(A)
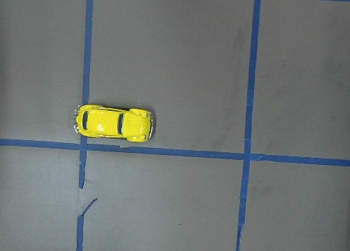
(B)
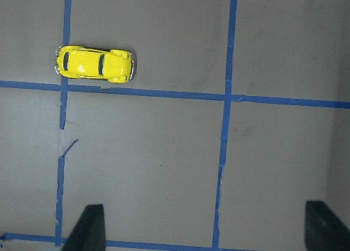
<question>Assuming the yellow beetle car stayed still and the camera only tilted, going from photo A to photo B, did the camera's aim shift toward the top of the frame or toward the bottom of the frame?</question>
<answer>toward the bottom of the frame</answer>
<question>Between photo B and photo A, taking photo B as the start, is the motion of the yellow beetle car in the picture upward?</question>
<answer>no</answer>
